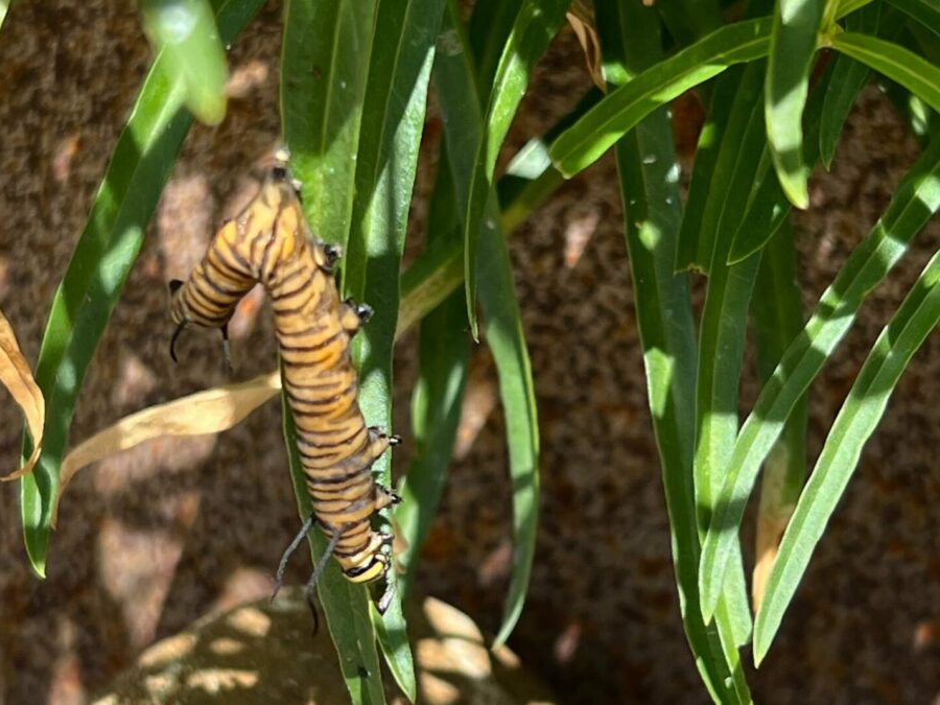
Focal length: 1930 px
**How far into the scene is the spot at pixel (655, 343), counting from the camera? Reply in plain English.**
From the look of it, the spot at pixel (655, 343) is 6.5 inches from the camera.

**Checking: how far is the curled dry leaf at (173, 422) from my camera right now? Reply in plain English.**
In this image, the depth of the curled dry leaf at (173, 422) is roughly 6.4 inches.

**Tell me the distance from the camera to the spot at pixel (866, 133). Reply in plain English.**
The camera depth at the spot at pixel (866, 133) is 7.4 inches.

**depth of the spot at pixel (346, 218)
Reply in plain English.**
From the lens, the spot at pixel (346, 218) is about 5.6 inches away.

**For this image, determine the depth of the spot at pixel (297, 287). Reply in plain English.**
The distance between the lens and the spot at pixel (297, 287) is 5.5 inches.

